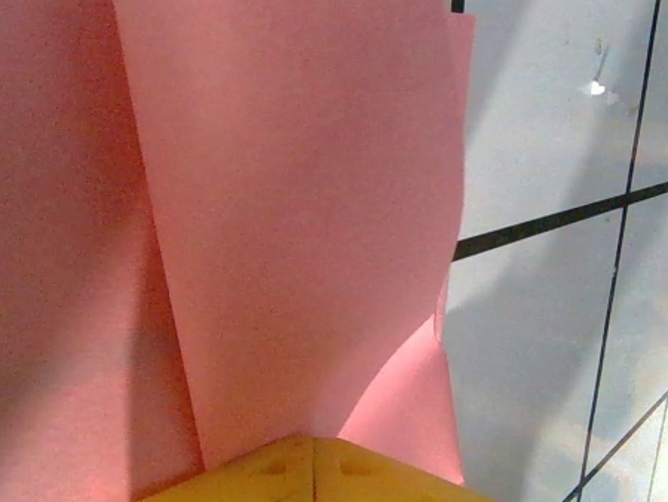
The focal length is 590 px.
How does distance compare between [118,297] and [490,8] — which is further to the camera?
[490,8]

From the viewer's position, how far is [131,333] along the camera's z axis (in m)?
0.067

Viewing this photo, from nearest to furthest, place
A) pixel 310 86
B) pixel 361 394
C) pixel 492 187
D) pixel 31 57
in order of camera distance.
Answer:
1. pixel 31 57
2. pixel 310 86
3. pixel 361 394
4. pixel 492 187

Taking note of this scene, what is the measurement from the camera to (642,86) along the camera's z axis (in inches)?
6.80

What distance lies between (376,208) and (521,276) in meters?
0.060

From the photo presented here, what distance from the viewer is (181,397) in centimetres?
7.4

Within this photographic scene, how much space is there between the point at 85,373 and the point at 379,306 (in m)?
0.050

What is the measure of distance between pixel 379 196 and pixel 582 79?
0.078 meters

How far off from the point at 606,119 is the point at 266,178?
117 mm

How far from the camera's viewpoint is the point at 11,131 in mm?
53

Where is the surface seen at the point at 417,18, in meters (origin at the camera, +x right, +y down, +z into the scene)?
(0.013, -0.036, 0.091)

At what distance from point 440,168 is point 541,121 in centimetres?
4.2

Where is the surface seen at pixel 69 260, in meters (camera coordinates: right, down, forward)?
(-0.028, 0.001, 0.060)

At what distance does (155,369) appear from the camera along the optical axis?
0.231ft

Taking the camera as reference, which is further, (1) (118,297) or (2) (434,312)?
(2) (434,312)

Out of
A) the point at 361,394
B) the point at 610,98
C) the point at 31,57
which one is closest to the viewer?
the point at 31,57

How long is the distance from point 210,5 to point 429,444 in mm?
90

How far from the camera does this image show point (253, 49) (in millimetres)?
70

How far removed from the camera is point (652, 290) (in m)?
0.222

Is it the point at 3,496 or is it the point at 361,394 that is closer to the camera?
the point at 3,496

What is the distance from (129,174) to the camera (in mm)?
63

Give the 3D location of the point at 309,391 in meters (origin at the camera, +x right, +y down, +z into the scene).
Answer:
(-0.004, 0.021, 0.089)

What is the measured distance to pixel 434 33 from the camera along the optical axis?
94mm
